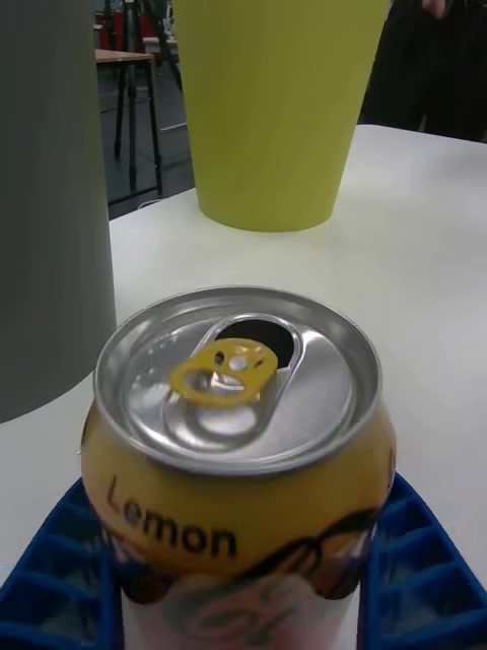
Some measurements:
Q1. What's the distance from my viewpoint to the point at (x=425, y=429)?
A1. It's 225 millimetres away.

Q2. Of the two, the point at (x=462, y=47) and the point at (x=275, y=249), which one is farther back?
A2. I'd go with the point at (x=462, y=47).

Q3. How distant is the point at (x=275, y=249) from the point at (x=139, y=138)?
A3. Approximately 2957 millimetres.

